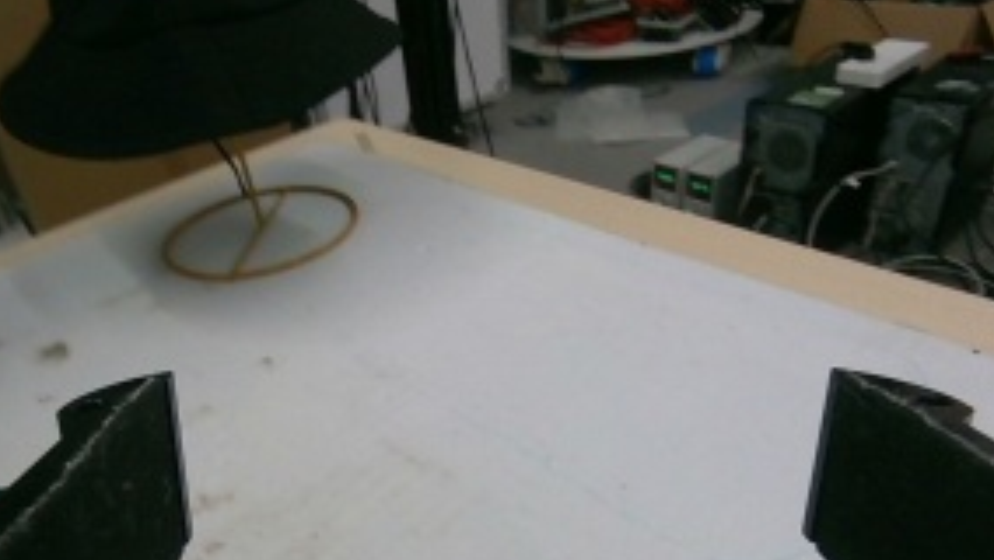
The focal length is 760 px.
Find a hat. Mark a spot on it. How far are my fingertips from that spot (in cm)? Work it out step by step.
Where the fingertips would meet: at (477, 424), depth: about 11.2 cm
Hat: at (190, 50), depth: about 41.5 cm
Ahead = object depth - fingertip depth = 41.5 - 11.2 = 30.3 cm
Right of the fingertips: about -13.3 cm
Down from the fingertips: about -18.7 cm
Total distance = sqrt(ahead^2 + right^2 + down^2) = sqrt(30.3^2 + (-13.3)^2 + (-18.7)^2) = 38.0 cm
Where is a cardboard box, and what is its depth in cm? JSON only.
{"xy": [974, 12], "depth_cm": 202.1}
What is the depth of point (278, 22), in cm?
44.5
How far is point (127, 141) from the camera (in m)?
0.420
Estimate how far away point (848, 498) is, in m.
0.092
